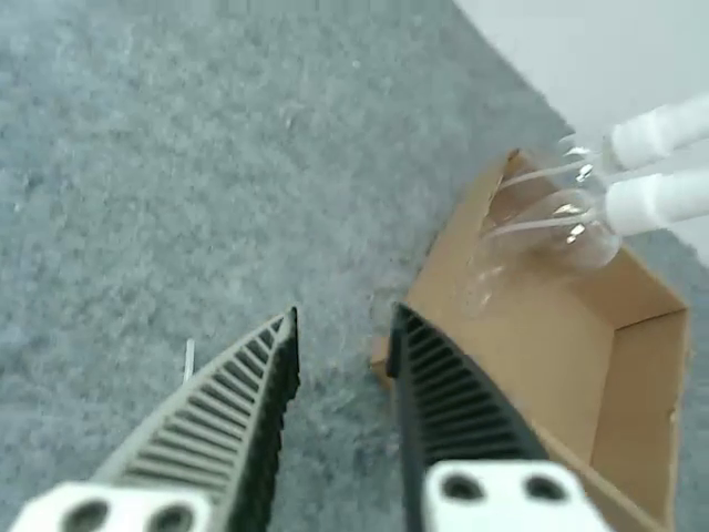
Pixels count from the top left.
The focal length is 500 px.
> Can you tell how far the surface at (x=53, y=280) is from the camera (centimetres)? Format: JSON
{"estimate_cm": 19}
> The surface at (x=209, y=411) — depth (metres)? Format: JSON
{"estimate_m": 0.10}
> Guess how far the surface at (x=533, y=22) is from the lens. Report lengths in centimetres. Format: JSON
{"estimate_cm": 40}
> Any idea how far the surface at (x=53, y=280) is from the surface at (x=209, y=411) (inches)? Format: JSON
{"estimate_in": 5}
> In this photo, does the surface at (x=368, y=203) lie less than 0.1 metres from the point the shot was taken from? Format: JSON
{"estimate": false}
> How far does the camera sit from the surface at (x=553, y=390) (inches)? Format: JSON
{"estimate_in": 12}
